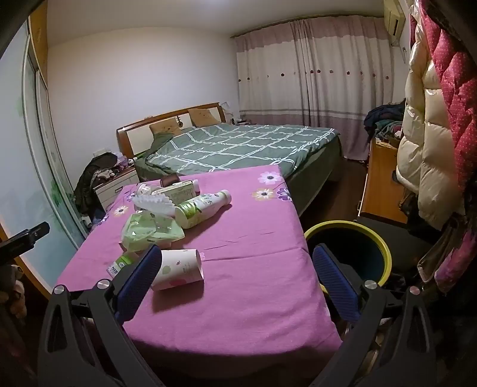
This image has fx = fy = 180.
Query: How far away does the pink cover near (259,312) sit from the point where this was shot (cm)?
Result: approx. 22.3 centimetres
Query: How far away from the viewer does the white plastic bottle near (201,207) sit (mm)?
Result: approx. 409 millimetres
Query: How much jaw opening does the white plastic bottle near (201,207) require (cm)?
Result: approx. 5.7 centimetres
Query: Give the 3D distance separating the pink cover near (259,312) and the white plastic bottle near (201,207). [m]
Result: approx. 0.259 metres
